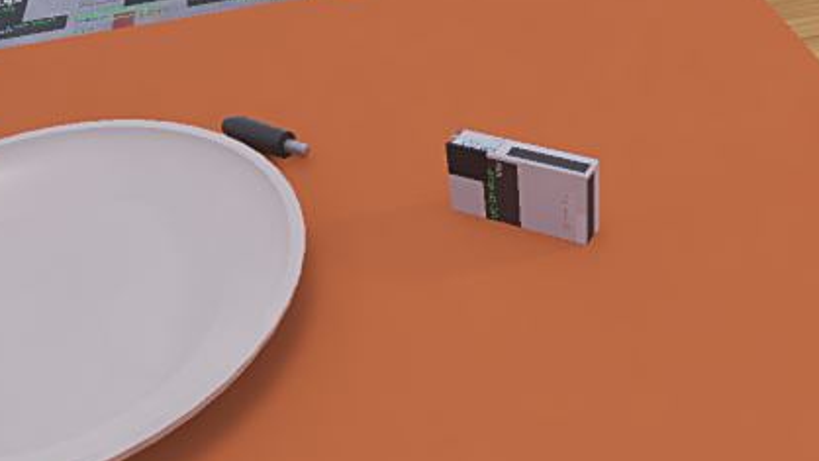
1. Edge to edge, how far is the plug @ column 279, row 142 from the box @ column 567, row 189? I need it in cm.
7.1
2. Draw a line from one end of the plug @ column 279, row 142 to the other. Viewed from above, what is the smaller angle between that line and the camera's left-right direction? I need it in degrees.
36
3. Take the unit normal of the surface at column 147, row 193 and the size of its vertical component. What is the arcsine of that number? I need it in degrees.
71
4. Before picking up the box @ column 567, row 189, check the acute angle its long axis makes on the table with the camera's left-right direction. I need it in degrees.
31
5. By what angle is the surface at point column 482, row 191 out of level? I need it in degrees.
90
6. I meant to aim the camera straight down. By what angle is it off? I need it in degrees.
52
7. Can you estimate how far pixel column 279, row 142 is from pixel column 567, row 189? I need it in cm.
13.1
